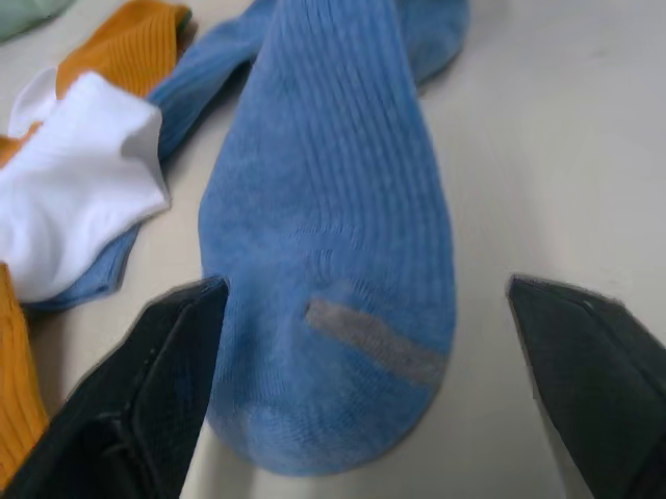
**does point (195, 80) exceed 10 cm in distance from the camera
Return a boolean.**
true

**What's the length of the vector from point (29, 250) to the light blue sock at (335, 260)?**
I'd say 12.7 cm.

**Check: the light blue sock at (335, 260) nearer than 17 cm to camera? Return a boolean.**
true

**In terms of distance from the camera, by what margin does point (110, 253) exceed point (270, 266)?**
5.1 cm.

**At what distance from the camera does point (434, 289) appear?**
9.6 cm, roughly.

**how far apart point (434, 289) and point (270, 266)**
Close to 4.8 cm.

**Compare the depth of point (104, 211) and point (638, 337). Which is farther?**
My answer is point (104, 211).

**depth from camera for point (29, 250)**
I'd say 15.6 cm.

